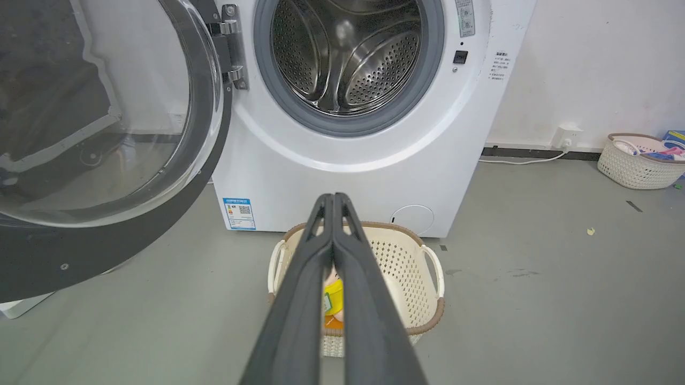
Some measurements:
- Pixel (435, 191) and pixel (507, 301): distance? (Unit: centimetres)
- 31.0 cm
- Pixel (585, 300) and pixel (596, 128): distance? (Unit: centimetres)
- 89.3 cm
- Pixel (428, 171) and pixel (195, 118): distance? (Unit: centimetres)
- 47.0 cm
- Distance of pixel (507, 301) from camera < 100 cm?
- yes
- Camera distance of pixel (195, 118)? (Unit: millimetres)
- 379 mm
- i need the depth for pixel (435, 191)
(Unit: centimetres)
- 62.4 cm
